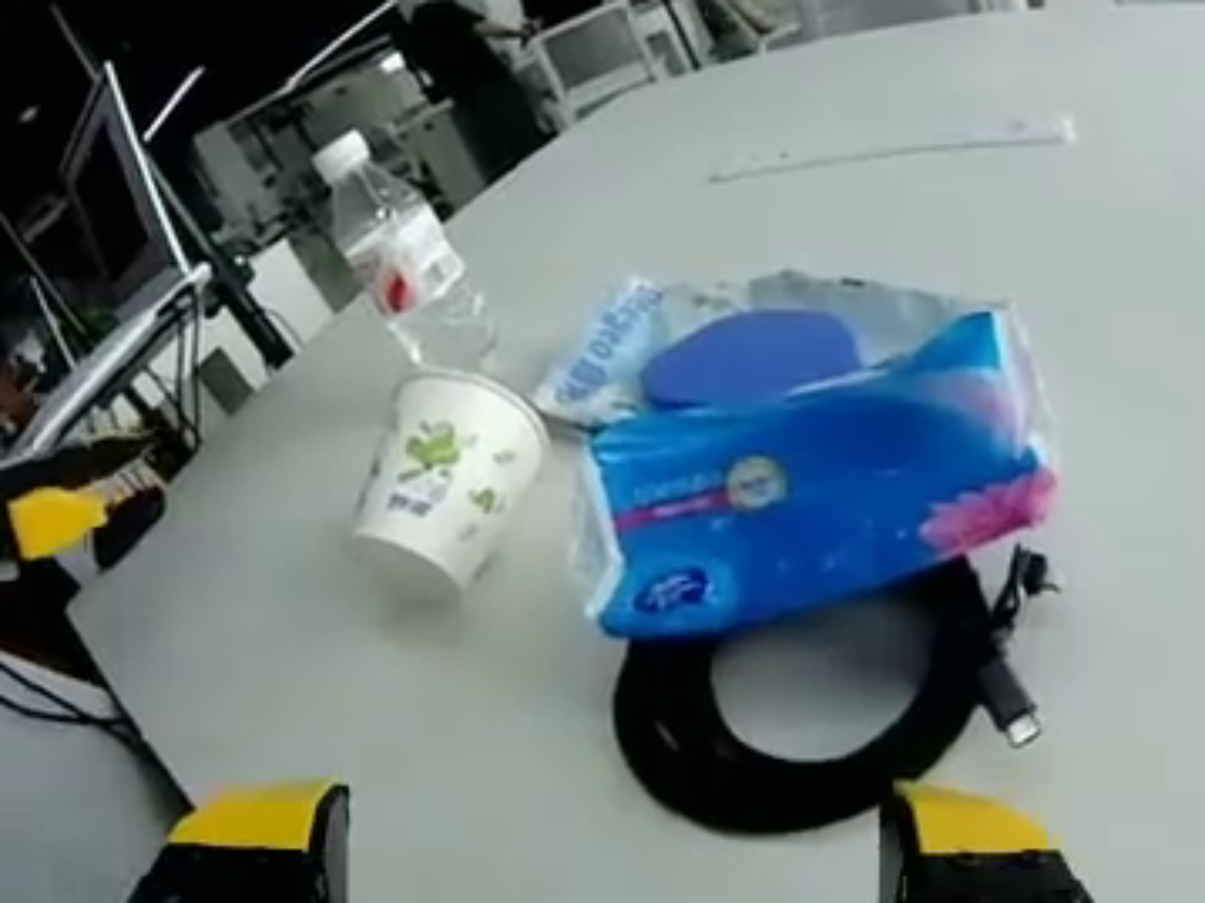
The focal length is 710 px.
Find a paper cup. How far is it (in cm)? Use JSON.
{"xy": [441, 481], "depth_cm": 26.7}
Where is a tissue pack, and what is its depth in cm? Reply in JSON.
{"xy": [813, 491], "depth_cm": 19.6}
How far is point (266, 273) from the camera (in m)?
1.91
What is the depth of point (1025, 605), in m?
0.17
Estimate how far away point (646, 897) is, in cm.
16.2
